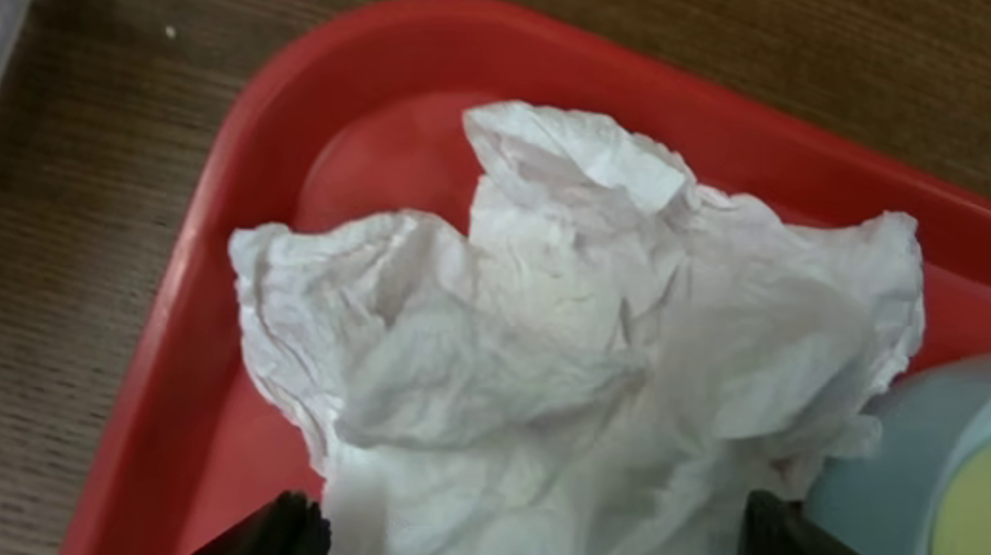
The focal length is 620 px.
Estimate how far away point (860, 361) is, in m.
0.12
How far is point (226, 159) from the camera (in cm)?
11.3
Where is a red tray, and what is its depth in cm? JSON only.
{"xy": [132, 435], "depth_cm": 10.6}
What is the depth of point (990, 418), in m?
0.10
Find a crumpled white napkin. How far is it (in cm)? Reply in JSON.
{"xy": [571, 342], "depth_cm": 11.3}
